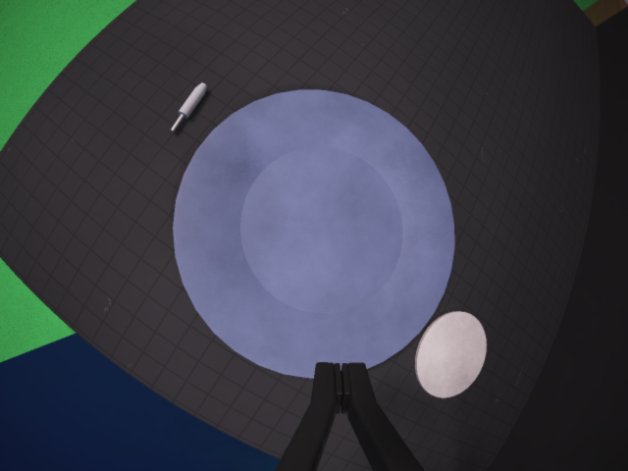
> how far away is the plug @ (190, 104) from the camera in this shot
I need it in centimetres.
25.4 centimeters
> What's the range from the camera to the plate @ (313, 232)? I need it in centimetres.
27.4 centimeters
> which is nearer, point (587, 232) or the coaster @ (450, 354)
The coaster @ (450, 354)
